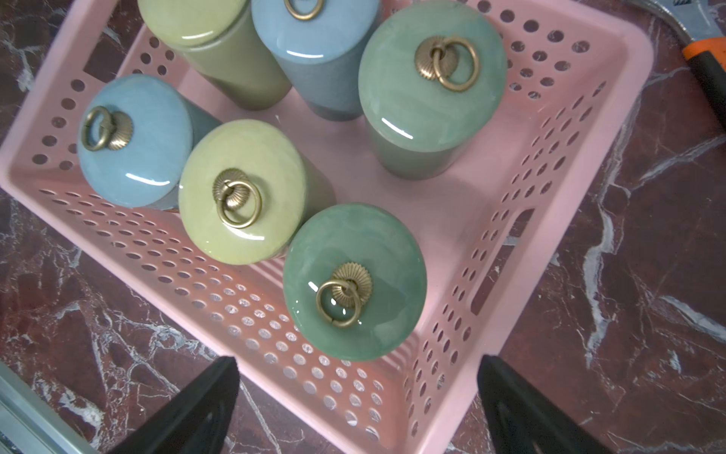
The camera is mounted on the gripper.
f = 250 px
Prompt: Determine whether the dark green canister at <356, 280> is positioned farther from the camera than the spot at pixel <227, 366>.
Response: Yes

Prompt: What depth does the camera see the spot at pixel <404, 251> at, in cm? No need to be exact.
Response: About 13 cm from the camera.

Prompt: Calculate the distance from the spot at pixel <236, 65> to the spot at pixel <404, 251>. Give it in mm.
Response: About 171 mm, straight-line.

